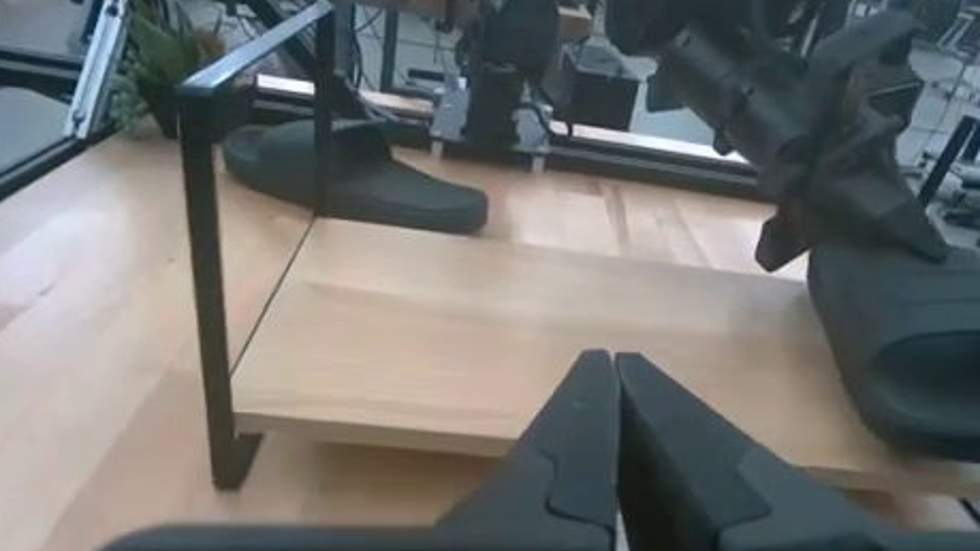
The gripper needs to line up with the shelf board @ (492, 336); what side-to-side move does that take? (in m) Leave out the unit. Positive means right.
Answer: -0.032
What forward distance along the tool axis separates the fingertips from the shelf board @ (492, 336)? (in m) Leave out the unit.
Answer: 0.239
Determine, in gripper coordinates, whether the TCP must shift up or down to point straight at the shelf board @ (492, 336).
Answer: down
